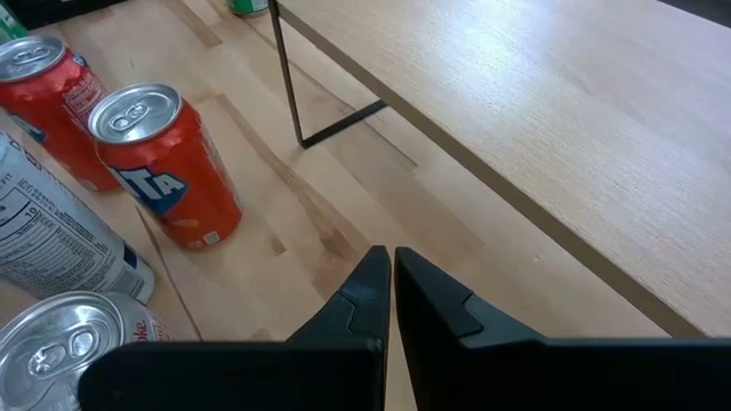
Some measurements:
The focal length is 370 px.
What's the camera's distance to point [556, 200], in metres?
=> 0.152
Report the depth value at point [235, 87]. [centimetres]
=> 43.2
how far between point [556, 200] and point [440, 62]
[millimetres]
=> 103
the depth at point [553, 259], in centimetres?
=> 29.7
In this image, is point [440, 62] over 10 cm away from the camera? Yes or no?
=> yes
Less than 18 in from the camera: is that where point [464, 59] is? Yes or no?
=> yes
